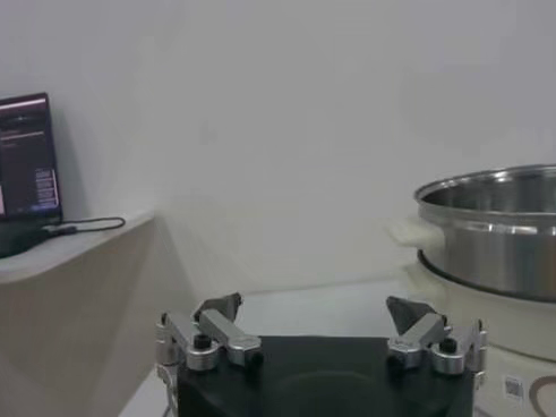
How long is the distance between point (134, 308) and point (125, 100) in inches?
17.21

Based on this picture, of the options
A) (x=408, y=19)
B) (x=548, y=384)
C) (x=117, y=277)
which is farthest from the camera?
(x=117, y=277)

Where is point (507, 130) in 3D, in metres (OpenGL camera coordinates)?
(0.423, 0.143, -0.657)

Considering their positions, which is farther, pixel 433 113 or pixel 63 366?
pixel 63 366

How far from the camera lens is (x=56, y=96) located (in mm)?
761

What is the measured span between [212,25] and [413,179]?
1.556 feet

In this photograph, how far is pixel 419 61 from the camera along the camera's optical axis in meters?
0.66

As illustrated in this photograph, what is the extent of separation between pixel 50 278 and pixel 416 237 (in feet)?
2.61

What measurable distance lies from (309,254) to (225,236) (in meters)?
0.17

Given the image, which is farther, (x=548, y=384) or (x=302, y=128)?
(x=302, y=128)

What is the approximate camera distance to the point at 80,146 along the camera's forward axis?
0.77 meters

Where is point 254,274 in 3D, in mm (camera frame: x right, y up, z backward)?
(-48, -137, -774)

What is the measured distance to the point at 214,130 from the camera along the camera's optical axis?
2.399 feet

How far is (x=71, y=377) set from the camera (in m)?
0.89

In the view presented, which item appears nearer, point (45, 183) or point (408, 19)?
point (408, 19)

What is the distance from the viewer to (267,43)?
689 millimetres

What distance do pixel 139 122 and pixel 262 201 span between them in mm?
285

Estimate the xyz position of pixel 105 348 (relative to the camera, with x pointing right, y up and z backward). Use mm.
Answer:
(-386, -315, -857)

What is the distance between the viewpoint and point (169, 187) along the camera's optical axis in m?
0.76

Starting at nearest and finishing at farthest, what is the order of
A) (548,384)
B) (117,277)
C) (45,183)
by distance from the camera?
(548,384) → (45,183) → (117,277)

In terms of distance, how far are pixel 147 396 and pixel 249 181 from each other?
0.40 metres

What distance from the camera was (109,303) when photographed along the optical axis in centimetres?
83.3

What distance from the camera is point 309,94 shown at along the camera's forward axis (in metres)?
0.70
